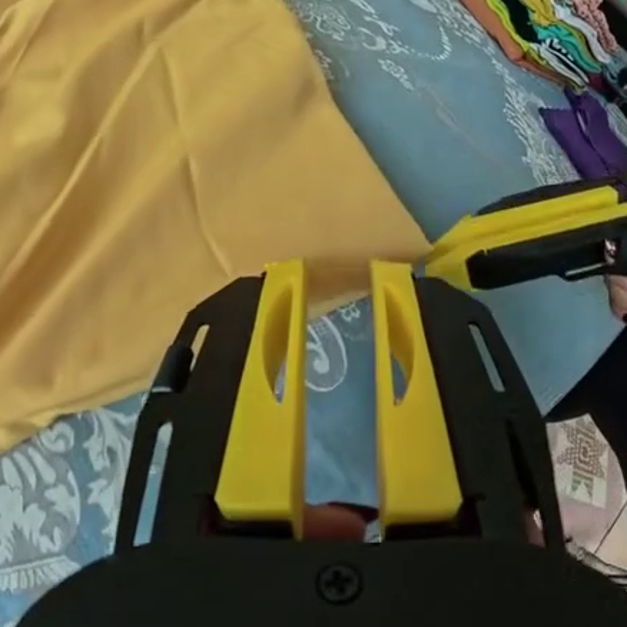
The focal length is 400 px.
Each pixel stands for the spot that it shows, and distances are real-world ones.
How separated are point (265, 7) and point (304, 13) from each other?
217 millimetres

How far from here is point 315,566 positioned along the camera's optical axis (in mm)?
53

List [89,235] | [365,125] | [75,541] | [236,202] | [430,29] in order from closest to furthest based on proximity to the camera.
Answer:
1. [75,541]
2. [89,235]
3. [236,202]
4. [365,125]
5. [430,29]

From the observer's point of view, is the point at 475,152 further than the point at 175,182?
Yes

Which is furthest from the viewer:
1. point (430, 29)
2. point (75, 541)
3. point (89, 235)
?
point (430, 29)

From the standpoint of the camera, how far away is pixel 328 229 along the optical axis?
41.7 centimetres

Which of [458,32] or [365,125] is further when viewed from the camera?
[458,32]

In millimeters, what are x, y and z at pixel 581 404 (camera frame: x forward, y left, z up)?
(804, -620, -223)

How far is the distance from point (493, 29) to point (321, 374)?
1.316m

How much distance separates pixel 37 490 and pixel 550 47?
5.019ft

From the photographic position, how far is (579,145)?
0.935 metres

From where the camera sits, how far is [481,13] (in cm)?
104.6

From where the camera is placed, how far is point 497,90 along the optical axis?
859 millimetres

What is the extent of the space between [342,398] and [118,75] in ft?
1.427

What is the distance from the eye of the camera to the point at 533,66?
1050 millimetres

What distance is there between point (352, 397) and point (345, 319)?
0.081m

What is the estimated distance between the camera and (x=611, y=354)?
697mm

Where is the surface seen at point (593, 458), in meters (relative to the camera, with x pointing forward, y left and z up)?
(1.847, -1.540, -0.843)

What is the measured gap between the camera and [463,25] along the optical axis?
98.8cm

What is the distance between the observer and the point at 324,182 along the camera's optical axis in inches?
17.27

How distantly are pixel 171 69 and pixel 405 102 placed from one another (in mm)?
412

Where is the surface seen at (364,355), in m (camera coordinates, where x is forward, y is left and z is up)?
(0.406, -0.051, -0.043)

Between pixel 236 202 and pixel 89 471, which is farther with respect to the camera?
pixel 236 202
